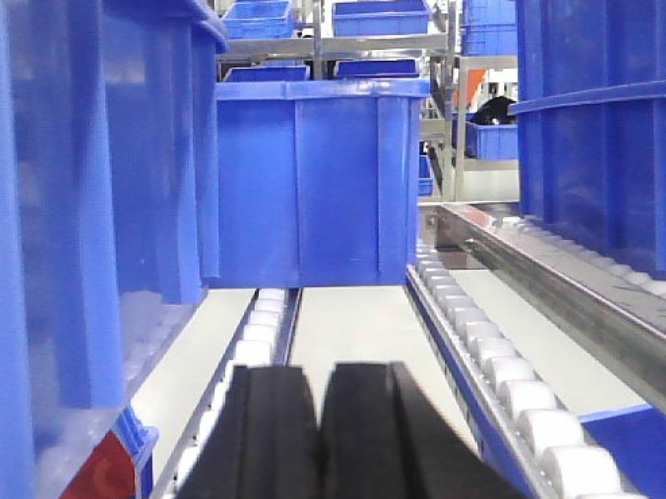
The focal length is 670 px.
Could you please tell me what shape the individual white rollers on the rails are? Short, rounded cylinders.
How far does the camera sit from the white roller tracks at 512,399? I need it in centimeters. about 38.0 centimeters
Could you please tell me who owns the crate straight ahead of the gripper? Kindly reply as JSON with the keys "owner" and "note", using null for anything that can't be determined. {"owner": null, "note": "The owner can't be told from the photo."}
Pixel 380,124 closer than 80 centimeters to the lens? yep
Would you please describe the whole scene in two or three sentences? Dark gripper fingers point forward along rows of white rollers set in metal rails. Large blue plastic containers stand to the left, to the right and straight ahead. Behind them, metal shelving holds more blue bins.
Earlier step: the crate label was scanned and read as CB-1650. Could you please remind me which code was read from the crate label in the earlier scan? CB-1650.
